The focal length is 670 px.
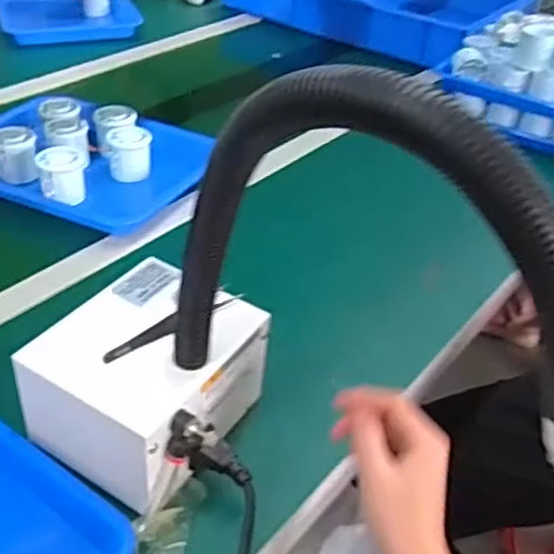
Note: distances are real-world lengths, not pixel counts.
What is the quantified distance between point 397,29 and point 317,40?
0.608 feet

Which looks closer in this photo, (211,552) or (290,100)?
(290,100)

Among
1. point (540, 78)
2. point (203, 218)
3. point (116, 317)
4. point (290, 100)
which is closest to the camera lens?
point (290, 100)

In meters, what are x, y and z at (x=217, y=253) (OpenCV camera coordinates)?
(-0.040, -0.016, 0.446)

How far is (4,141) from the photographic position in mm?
838

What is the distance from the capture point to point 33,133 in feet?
2.869

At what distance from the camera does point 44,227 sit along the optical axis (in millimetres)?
907

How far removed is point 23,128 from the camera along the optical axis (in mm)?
860

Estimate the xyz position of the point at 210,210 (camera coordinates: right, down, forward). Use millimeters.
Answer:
(-41, -41, 420)

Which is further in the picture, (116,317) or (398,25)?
(398,25)

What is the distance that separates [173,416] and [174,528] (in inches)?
3.86

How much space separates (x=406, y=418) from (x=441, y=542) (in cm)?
8.1

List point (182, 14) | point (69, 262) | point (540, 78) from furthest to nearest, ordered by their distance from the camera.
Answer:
point (182, 14), point (540, 78), point (69, 262)

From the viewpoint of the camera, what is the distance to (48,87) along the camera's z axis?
1211 millimetres

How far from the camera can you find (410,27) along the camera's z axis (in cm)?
128.4

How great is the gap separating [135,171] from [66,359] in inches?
17.77

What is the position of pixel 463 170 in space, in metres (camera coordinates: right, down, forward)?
(0.077, -0.044, 0.283)

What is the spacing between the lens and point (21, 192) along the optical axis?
800 millimetres

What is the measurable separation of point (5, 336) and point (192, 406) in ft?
0.984

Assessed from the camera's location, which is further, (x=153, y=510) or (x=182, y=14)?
(x=182, y=14)

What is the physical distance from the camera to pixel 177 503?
500mm

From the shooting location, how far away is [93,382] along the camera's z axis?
0.471m

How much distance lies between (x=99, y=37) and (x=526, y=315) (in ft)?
4.124
